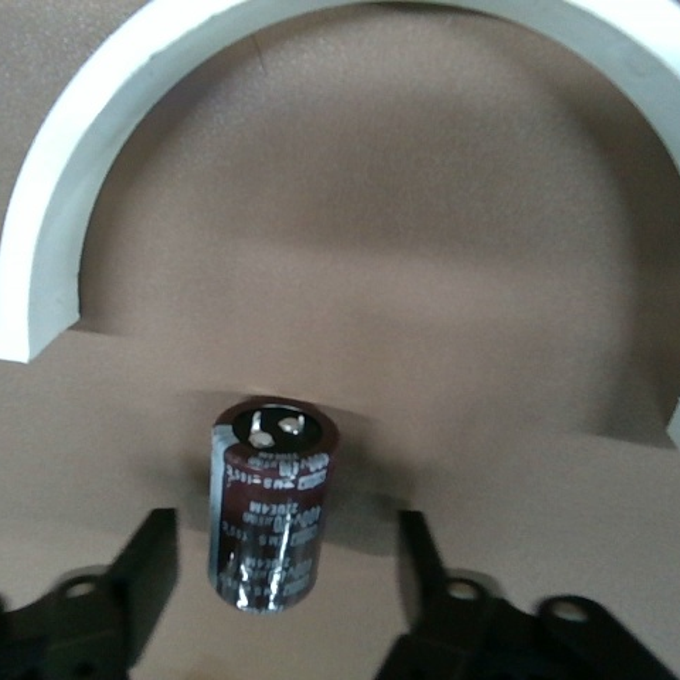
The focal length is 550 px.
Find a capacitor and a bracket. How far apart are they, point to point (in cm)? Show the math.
Capacitor: pixel (271, 503), depth ≈ 12.2 cm
Bracket: pixel (47, 227), depth ≈ 11.0 cm
Offset across the image ≈ 7.3 cm
Depth offset = 12.2 - 11.0 = 1.2 cm
Distance = sqrt(offset across the image^2 + depth offset^2) = sqrt(7.3^2 + 1.2^2) = 7.4 cm
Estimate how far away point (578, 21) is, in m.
0.091
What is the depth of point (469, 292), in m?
0.129
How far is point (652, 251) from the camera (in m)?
0.121
